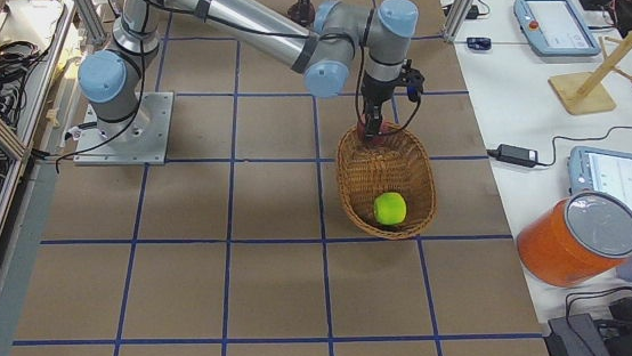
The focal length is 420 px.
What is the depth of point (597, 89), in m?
1.38
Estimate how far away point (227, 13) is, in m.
0.73
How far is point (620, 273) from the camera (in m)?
1.07
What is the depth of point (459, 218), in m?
1.09
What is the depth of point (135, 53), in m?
1.08
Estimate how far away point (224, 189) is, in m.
1.14
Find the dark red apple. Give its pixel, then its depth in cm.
(302, 14), 126.3 cm
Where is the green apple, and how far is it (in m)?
(390, 208), 1.005 m
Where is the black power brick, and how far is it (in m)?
(504, 152), 1.264 m
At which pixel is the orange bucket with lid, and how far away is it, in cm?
(581, 236), 92.2 cm
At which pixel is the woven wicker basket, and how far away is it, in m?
(387, 187), 1.118 m
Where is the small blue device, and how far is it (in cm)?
(472, 42), 149.3 cm
